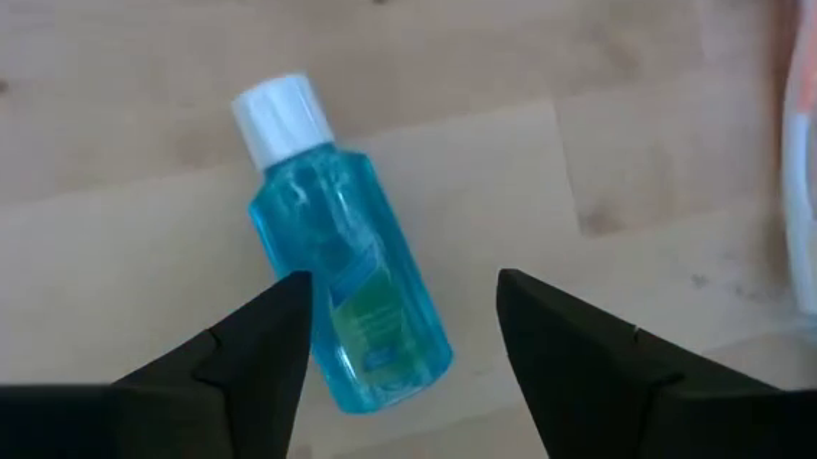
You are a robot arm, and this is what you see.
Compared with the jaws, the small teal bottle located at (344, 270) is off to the left.
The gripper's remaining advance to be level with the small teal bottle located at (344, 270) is 0.014 m.
